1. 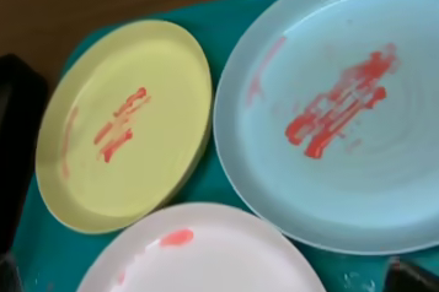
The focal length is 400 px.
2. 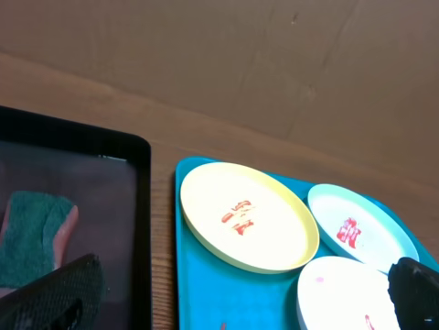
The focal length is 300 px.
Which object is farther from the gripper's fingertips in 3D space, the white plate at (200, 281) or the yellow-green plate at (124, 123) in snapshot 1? the yellow-green plate
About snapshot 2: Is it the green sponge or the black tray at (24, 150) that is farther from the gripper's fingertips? the black tray
